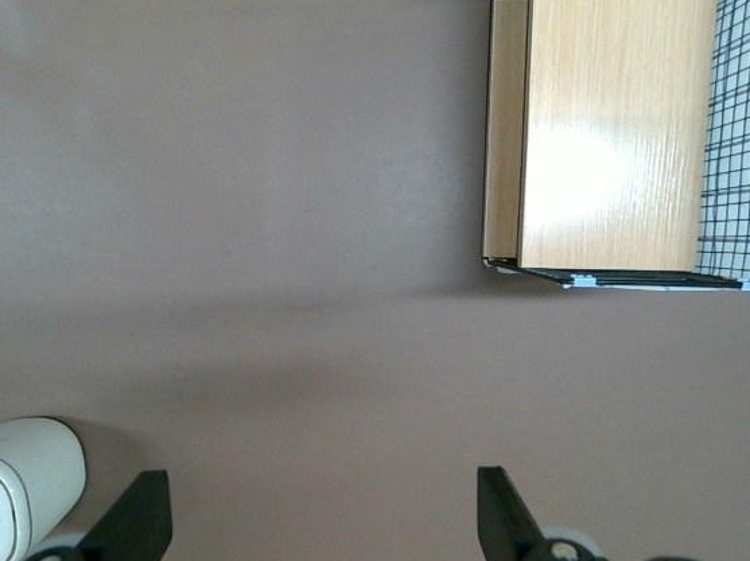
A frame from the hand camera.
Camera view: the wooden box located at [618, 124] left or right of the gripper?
Looks like right.

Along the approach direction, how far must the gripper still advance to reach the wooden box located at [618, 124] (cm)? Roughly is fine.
About 31 centimetres, forward only.

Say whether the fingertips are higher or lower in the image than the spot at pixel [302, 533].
The fingertips are higher in the image.

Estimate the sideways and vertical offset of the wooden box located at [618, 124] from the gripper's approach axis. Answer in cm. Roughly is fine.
It's 23 centimetres to the right and 15 centimetres up.

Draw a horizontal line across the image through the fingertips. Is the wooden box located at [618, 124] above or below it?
In the image, the wooden box located at [618, 124] is above the fingertips.

